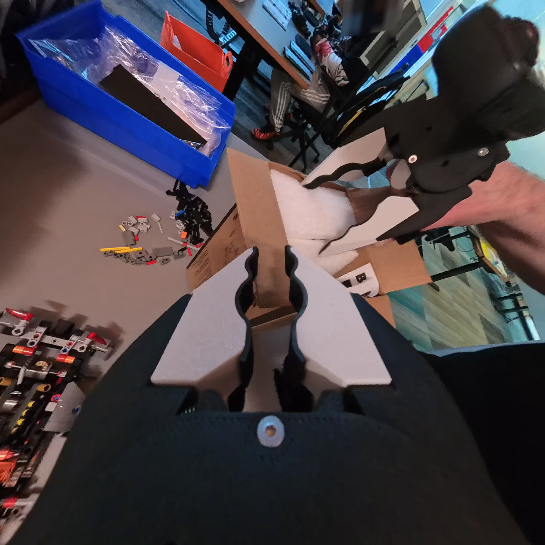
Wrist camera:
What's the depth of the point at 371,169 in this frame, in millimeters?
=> 228 millimeters.
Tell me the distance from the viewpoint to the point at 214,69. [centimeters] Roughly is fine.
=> 176 centimeters.
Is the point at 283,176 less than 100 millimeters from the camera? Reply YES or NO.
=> NO.
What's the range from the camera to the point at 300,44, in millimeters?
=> 1457 millimeters.
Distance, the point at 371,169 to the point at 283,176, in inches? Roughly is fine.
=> 3 inches.
